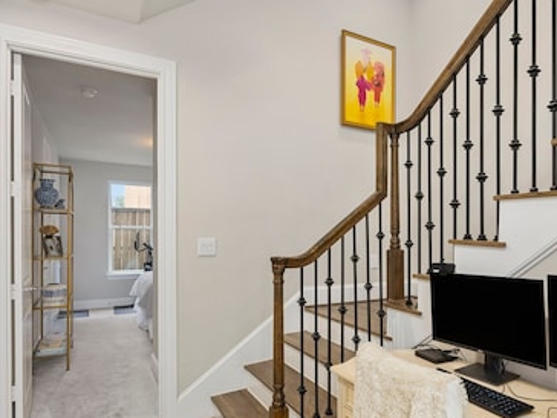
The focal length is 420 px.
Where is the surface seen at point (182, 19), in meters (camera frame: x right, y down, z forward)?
(-0.61, -1.27, 3.08)

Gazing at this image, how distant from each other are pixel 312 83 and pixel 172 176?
4.41 ft

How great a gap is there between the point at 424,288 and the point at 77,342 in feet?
15.5

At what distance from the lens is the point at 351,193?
3505 millimetres

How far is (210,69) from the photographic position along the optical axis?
3.12 meters

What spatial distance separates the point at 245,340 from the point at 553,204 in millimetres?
2274

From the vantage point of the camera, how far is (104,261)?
8052mm

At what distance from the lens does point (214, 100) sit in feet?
10.2

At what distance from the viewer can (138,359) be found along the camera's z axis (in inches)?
179

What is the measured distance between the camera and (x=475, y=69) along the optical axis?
308cm

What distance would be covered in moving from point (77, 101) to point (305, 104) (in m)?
2.38

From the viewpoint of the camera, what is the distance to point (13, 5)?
8.94 feet

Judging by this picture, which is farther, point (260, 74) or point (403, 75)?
point (403, 75)

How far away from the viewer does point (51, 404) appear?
3.37m

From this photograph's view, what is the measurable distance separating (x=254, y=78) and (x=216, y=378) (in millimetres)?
2183

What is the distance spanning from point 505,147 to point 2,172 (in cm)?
318

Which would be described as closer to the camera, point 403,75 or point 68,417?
point 68,417

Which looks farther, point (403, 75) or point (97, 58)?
point (403, 75)

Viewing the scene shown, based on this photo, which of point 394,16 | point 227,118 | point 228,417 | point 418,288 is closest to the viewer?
point 418,288

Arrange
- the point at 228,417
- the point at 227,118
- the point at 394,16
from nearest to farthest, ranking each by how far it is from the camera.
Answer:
the point at 228,417 → the point at 227,118 → the point at 394,16

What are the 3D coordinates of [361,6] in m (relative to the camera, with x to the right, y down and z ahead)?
(0.74, -1.72, 3.67)

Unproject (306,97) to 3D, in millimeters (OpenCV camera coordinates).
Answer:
(251, -874, 3395)

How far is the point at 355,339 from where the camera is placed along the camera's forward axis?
87.8 inches
